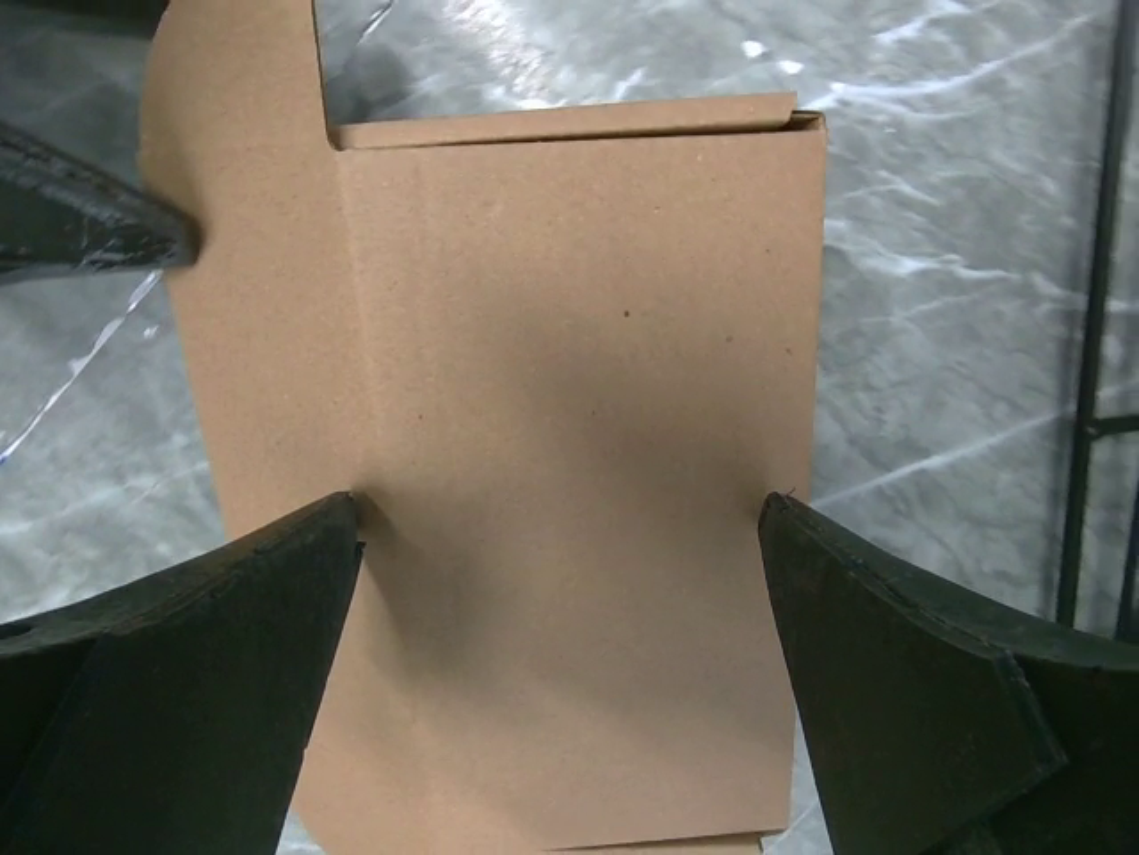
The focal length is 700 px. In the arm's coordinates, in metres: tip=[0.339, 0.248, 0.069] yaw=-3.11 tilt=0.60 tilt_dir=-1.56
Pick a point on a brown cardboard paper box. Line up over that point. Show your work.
Brown cardboard paper box: pixel (527, 330)
Spot straight below the gripper: (557, 508)
Offset right in the image ~ -0.006 m
Offset up in the image ~ 0.038 m
Image right, in the arm's axes = (cos(yaw), sin(yaw)) = (cos(-3.11), sin(-3.11)) = (-1.000, -0.032)
Image up, in the arm's axes = (-sin(yaw), cos(yaw)) = (0.032, -1.000)
Move = offset right * image right + offset up * image up = -0.006 * (-1.000, -0.032) + 0.038 * (0.032, -1.000) = (0.007, -0.038) m
New position = tip + move = (0.339, 0.248) + (0.007, -0.038) = (0.346, 0.210) m
Distance to move = sqrt(0.007**2 + (-0.038)**2) = 0.039 m
Lined up before the move (within 0.02 m)? 0.039 >= 0.02, so no
